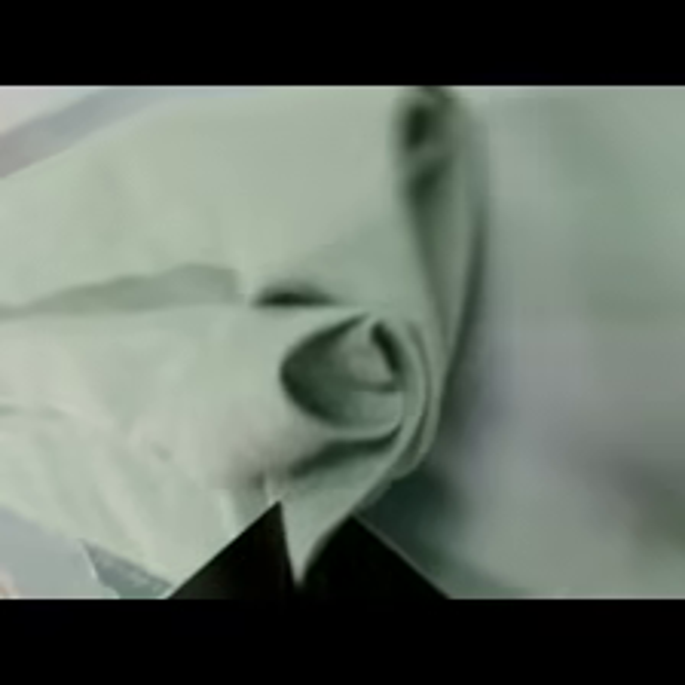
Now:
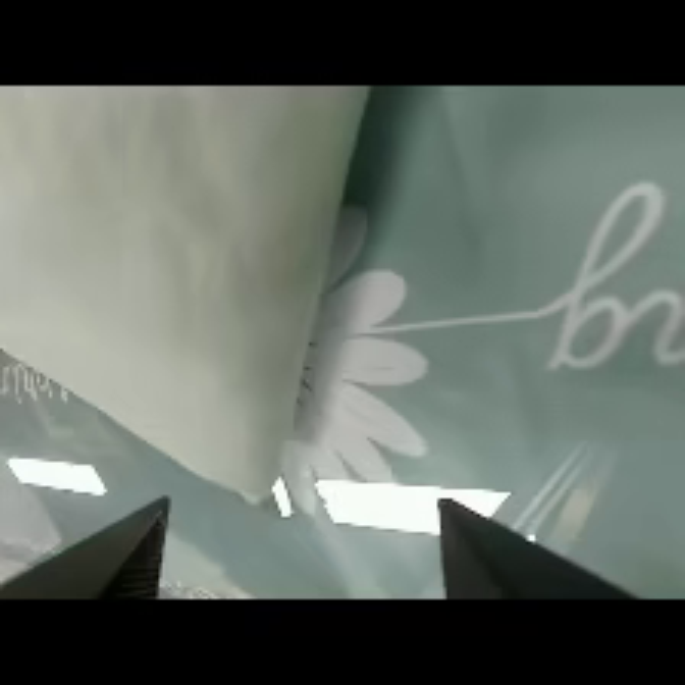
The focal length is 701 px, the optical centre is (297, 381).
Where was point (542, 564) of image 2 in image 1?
on the gripper
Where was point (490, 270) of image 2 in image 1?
out of view
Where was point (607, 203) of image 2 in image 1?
out of view
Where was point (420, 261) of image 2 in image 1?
out of view
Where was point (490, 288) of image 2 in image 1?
out of view
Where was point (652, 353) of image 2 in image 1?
out of view
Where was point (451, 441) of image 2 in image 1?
out of view
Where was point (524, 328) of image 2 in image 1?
out of view
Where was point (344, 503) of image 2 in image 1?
out of view
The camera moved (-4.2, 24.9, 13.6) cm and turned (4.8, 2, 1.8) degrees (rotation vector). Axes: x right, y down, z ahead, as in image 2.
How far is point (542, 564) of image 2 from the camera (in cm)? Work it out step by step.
In image 1: it moves with the camera, so can't triangulate
Estimated depth ≈ 14.8 cm
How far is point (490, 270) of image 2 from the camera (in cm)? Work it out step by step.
In image 1: out of view, so can't triangulate
Estimated depth ≈ 16.2 cm
